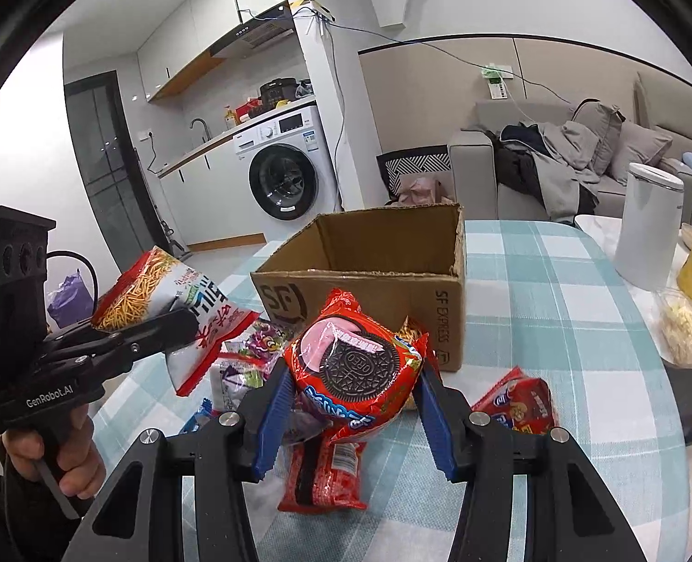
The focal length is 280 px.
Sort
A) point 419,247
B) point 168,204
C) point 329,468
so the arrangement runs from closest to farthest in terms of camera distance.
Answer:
point 329,468 → point 419,247 → point 168,204

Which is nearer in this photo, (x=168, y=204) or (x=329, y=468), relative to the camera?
(x=329, y=468)

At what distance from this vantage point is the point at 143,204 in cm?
227.9

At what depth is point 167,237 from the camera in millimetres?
2554

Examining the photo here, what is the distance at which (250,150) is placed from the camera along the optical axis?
1846mm

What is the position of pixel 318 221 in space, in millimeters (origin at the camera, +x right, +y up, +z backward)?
(-40, 86, -399)

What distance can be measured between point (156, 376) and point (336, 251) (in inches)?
12.78

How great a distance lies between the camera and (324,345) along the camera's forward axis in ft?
0.348

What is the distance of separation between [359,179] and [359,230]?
1.654 metres

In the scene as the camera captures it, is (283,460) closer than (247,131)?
Yes

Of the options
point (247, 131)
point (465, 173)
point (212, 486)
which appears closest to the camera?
point (212, 486)

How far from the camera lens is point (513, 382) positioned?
15.2 cm

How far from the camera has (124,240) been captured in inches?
83.18

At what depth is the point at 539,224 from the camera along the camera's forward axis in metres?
0.455

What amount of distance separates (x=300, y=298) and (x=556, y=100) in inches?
103.57

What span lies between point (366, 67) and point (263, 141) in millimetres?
1270

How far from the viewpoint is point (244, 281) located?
51.3 cm

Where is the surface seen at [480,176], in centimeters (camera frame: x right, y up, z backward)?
(68.9, 55.0, -128.2)

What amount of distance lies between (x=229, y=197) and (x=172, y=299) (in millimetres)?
2325

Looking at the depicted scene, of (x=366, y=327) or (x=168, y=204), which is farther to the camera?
(x=168, y=204)

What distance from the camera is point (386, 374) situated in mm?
92

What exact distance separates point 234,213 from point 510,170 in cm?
209.1

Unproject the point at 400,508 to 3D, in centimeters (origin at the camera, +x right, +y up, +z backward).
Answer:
(3.8, -15.9, -14.8)
